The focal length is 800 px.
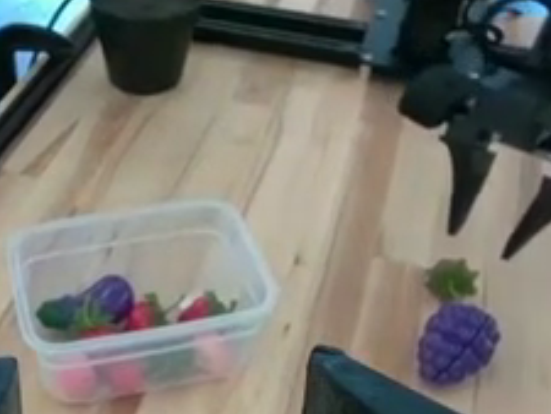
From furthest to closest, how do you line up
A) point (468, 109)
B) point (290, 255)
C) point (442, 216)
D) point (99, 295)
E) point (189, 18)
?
point (189, 18)
point (442, 216)
point (290, 255)
point (468, 109)
point (99, 295)

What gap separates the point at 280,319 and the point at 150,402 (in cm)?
13.2

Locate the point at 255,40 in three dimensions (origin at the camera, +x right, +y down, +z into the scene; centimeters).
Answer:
(-2.7, -19.5, 96.3)

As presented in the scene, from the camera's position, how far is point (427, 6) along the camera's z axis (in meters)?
0.91

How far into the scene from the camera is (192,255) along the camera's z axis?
628mm

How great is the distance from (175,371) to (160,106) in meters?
0.38

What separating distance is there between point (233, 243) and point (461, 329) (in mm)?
170

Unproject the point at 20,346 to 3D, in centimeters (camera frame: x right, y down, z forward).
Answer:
(-19.2, 10.7, 57.9)

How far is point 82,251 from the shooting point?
583 millimetres

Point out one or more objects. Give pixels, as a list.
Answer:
- strawberry (145, 317)

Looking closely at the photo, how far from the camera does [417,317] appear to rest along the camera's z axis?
2.186 ft

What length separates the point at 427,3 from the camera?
904 mm

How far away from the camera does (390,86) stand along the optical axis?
36.76 inches

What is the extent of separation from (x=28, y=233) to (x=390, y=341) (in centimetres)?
28.9

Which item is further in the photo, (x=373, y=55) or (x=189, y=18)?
(x=373, y=55)

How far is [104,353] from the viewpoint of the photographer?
1.617ft

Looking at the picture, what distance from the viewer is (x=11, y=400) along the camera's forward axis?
8.8cm
